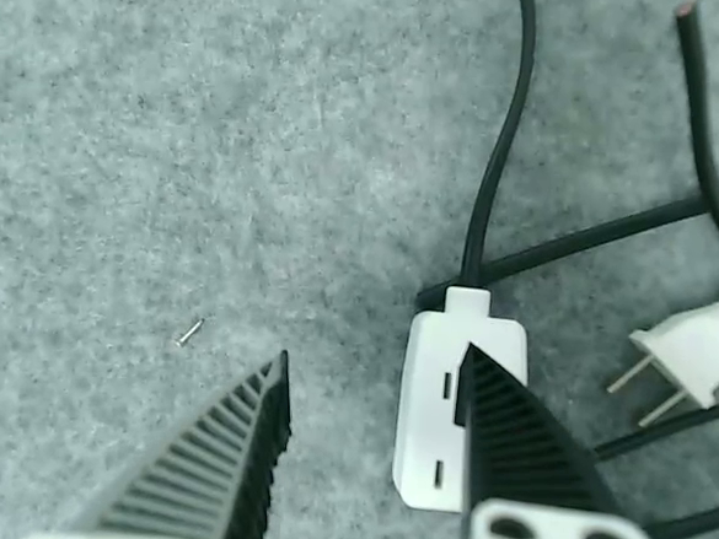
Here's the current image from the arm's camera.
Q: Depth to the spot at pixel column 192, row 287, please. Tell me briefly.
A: 0.162 m or so.
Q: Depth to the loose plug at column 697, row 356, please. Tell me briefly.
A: 0.146 m or so.
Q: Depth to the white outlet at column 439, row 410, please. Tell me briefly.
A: 0.138 m or so.
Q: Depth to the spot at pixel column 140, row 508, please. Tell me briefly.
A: 0.078 m or so.
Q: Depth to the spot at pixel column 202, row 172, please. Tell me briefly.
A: 0.164 m or so.
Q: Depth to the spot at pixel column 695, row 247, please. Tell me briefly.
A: 0.160 m or so.
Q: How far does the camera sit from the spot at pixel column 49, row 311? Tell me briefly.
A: It's 0.162 m away.
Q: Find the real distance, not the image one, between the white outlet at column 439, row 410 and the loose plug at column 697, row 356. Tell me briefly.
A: That's roughly 0.069 m.
